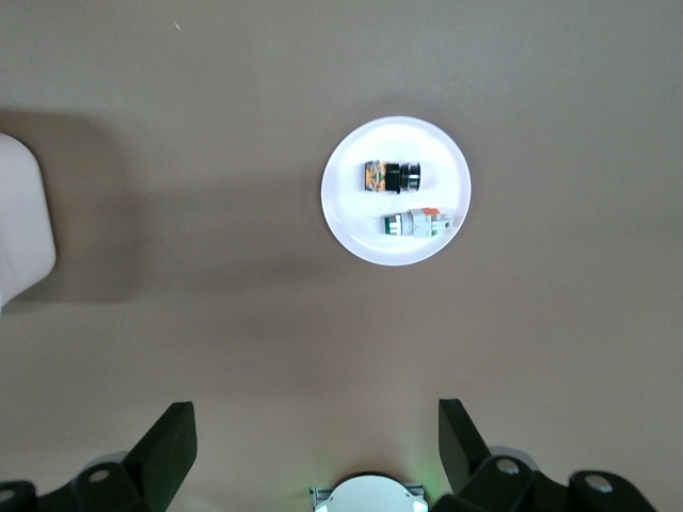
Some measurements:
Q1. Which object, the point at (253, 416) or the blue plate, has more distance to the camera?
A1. No blue plate in this image

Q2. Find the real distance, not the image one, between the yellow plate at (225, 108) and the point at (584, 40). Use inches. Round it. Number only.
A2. Not in frame

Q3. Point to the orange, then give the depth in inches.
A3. Orange not found

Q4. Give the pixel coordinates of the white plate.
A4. (352, 229)

